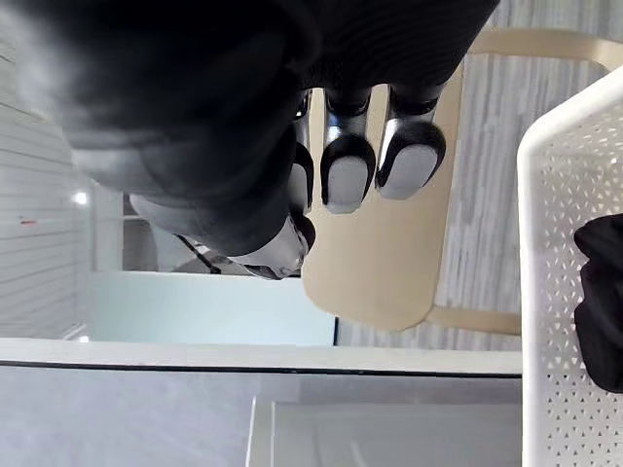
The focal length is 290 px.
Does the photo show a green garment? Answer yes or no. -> No.
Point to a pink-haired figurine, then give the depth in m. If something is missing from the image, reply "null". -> null
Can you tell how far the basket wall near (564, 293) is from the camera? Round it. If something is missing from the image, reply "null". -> Around 0.26 m.
